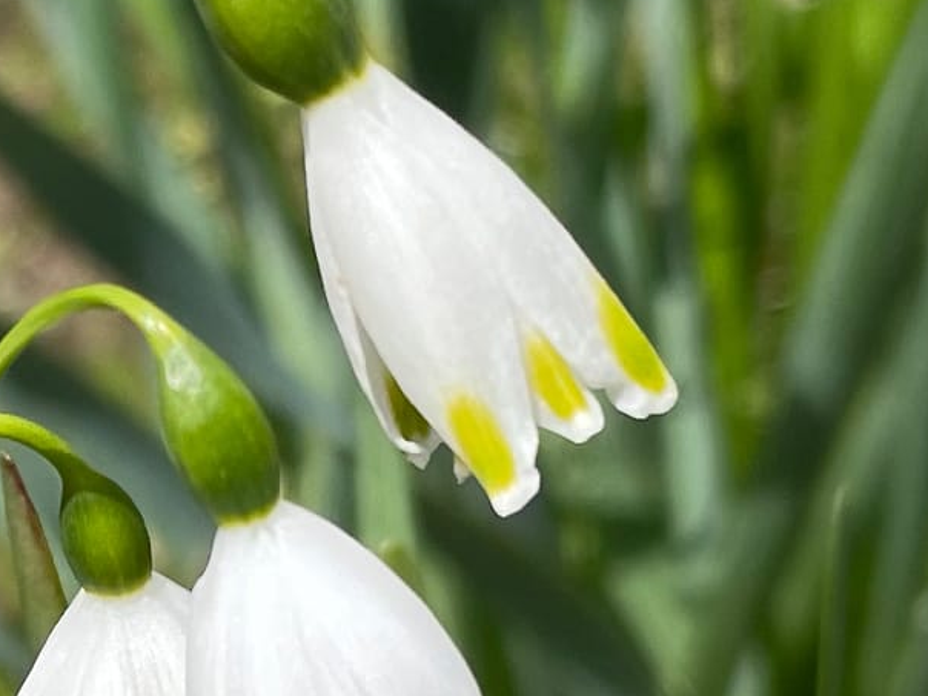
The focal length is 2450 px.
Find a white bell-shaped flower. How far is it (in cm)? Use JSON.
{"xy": [460, 289], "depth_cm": 11.0}
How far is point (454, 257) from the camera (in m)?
0.11
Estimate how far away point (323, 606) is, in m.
0.11
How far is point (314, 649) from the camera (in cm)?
11.1
